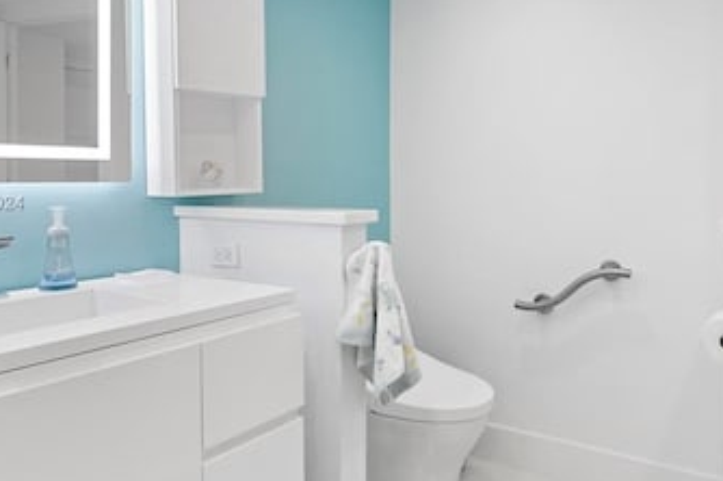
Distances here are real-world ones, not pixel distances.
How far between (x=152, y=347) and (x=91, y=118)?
91 cm

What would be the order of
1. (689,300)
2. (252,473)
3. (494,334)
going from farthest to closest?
(494,334) > (689,300) > (252,473)

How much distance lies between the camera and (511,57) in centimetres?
274

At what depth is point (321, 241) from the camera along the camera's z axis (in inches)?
72.5

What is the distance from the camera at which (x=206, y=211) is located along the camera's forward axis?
2.15 m

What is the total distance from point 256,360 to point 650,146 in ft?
5.53

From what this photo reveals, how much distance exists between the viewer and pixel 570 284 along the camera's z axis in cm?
262

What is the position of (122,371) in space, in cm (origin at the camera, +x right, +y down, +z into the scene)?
(-44, 25, 134)

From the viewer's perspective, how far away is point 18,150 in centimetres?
188

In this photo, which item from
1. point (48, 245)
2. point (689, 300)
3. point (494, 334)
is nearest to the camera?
point (48, 245)

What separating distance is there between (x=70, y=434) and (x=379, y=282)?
786 mm

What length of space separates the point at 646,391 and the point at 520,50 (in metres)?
1.46

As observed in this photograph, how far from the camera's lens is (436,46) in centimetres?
296

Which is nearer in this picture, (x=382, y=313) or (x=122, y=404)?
(x=122, y=404)

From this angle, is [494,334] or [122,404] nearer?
[122,404]

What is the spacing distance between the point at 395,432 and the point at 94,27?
157cm

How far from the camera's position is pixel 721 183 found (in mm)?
2243

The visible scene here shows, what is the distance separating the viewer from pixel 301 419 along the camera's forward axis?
175cm

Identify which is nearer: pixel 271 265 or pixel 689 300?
pixel 271 265

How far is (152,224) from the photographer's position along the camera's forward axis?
7.14 ft

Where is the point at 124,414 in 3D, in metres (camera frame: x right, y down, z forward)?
(-0.44, 0.33, 1.34)

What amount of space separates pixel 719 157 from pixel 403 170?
1397 mm

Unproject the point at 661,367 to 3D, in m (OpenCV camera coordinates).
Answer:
(1.14, 0.48, 2.42)
